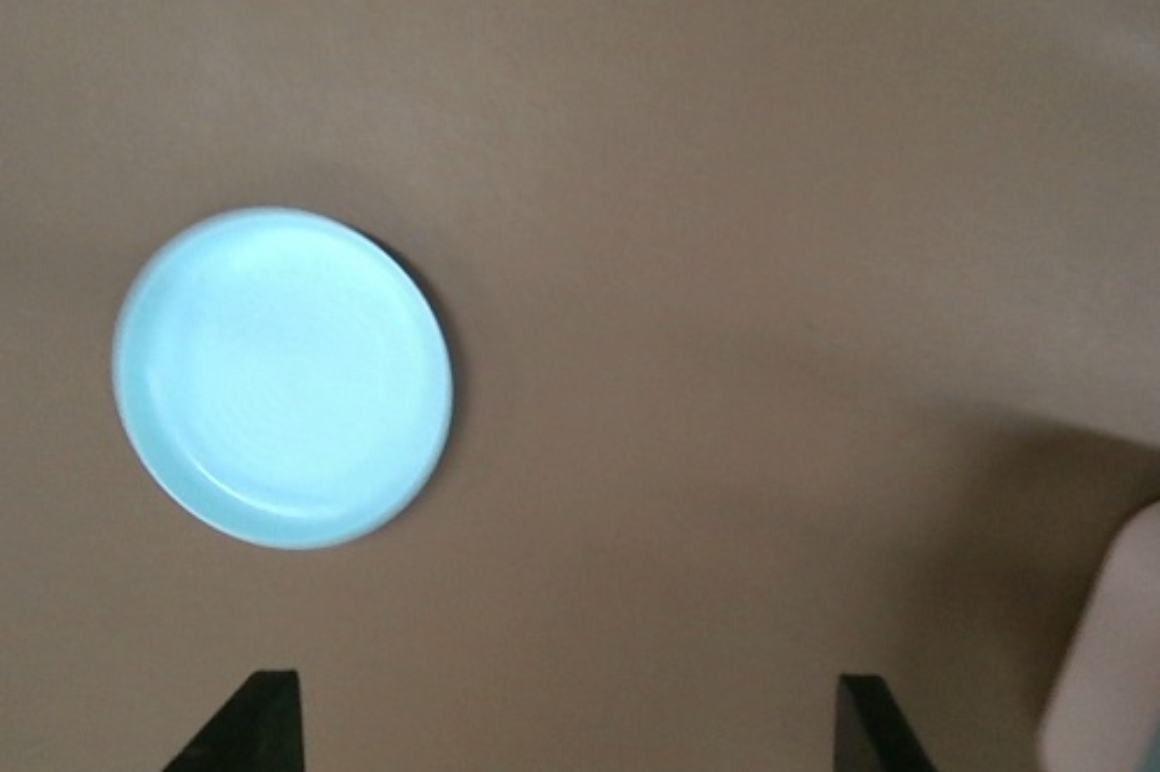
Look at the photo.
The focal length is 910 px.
Q1. Quick one: depth of the light blue plate?
A1. ~502 mm

Q2. the light blue plate, width
A2. ~188 mm

